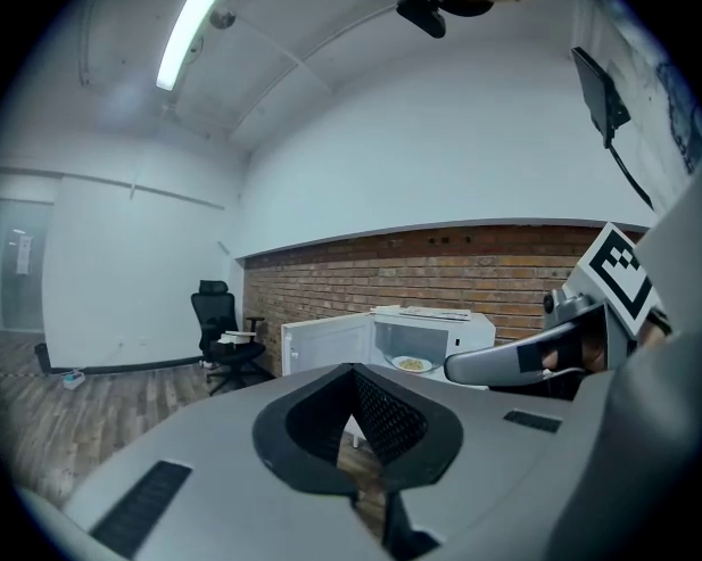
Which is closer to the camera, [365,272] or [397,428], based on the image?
[397,428]

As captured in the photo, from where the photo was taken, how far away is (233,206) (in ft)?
6.914

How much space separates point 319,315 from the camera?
51.87 inches

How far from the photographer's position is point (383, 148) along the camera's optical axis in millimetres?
911

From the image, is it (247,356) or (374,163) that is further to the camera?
(247,356)

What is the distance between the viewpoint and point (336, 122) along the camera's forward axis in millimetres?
1160

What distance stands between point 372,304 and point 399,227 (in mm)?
494

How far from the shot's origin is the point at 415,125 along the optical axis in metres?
0.793

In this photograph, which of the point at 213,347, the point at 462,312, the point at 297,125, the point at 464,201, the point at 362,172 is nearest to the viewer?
the point at 462,312

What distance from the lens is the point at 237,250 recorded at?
6.693 feet

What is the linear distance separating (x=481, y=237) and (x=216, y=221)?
2834 mm

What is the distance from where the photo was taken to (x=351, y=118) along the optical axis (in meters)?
1.073

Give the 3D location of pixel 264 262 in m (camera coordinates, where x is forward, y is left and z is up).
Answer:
(1.841, 0.990, 0.207)

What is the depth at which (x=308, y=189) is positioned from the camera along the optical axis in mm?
1275

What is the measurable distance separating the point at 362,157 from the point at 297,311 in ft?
4.286

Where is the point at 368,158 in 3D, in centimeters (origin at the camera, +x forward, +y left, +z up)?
(97.5, -11.3, 79.0)

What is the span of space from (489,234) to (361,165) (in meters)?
0.870

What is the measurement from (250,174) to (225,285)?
1626 millimetres

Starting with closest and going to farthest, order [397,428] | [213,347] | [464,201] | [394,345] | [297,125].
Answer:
1. [397,428]
2. [464,201]
3. [394,345]
4. [213,347]
5. [297,125]

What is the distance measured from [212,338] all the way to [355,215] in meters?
1.688

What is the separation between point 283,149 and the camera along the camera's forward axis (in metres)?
1.591

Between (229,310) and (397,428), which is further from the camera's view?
(229,310)

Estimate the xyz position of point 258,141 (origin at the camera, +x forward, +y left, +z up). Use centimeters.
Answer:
(195.1, 136.6, 206.7)
